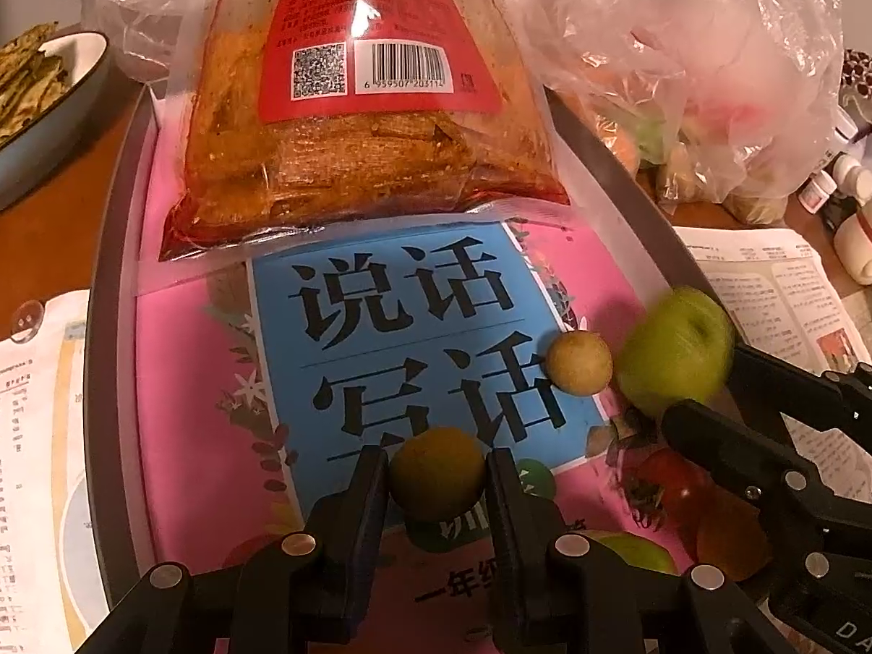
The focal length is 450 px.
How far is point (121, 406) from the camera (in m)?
0.114
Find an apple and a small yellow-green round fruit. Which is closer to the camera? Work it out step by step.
Apple: at (676, 354), depth ≈ 13.5 cm
Small yellow-green round fruit: at (439, 468), depth ≈ 11.3 cm
Comparison: 11.3 < 13.5
Closer: small yellow-green round fruit
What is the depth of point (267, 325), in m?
0.149
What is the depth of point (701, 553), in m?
0.123
